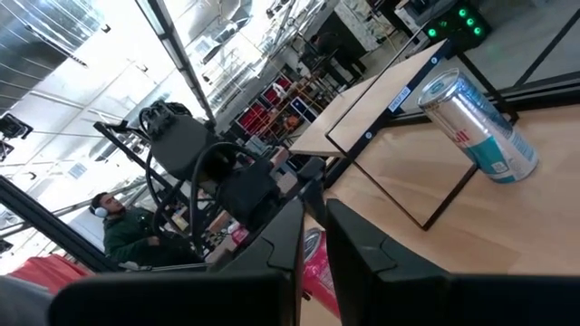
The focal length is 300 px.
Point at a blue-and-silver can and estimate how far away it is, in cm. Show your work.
Position in the image: (454, 103)
Opposite edges: (432, 81), (523, 178)
Size in the image = √((523 − 432)² + (178 − 81)²) = 133 px
Real size ≈ 14.2 cm
Depth = focal length × real size ÷ size in the image = 300 × 14.2 ÷ 133 = 32.0 cm
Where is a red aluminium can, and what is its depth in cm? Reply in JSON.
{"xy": [317, 283], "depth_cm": 28.0}
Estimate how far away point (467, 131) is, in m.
0.305
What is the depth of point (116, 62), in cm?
318.0
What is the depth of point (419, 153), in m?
0.534
